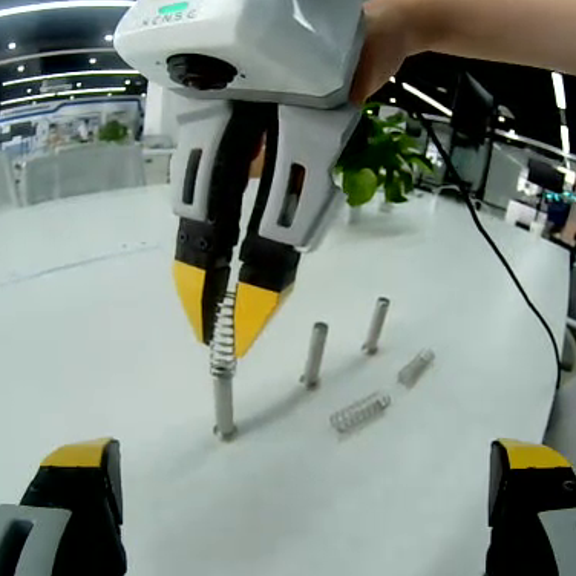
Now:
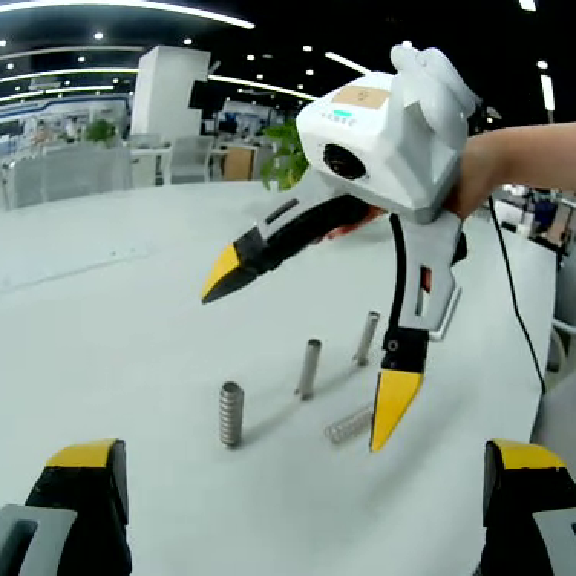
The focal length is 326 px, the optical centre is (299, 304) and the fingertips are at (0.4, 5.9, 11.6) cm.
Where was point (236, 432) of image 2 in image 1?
[230, 421]
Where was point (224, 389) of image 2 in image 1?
[215, 376]
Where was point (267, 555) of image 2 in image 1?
[267, 550]
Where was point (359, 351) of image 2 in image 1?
[368, 339]
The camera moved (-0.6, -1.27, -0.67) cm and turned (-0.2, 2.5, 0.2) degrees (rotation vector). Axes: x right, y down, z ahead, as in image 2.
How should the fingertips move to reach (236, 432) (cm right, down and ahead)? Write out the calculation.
In image 1: (230, 421)
Lens distortion: too large to triangulate
Estimated depth ≈ 21.0 cm
Right of the camera ≈ -4.3 cm
Down from the camera ≈ 8.9 cm
From the fingertips = (right, down, depth) − fingertips = (-4.3, 8.9, 21.0) − (0.4, 5.9, 11.6) = (-4.7, 3.0, 9.4) cm
Between the fingers? no
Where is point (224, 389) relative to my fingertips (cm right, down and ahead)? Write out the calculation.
In image 1: (215, 376)
Lens distortion: too large to triangulate
Estimated depth ≈ 19.0 cm
Right of the camera ≈ -4.6 cm
Down from the camera ≈ 5.2 cm
From the fingertips = (right, down, depth) − fingertips = (-4.6, 5.2, 19.0) − (0.4, 5.9, 11.6) = (-5.0, -0.7, 7.4) cm
Between the fingers? no
